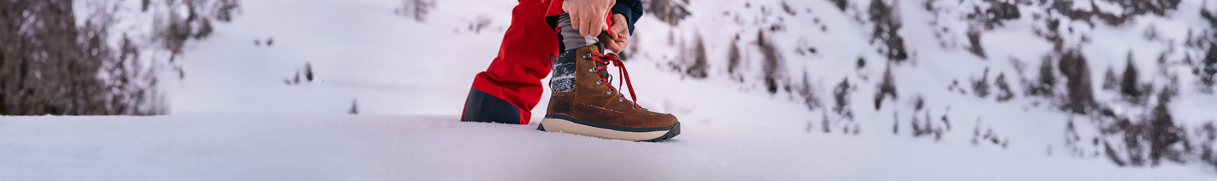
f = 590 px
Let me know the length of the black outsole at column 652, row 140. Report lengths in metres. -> 0.29
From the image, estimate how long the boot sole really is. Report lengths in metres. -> 0.30
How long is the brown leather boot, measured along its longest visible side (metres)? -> 0.29
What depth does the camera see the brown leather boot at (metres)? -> 1.26
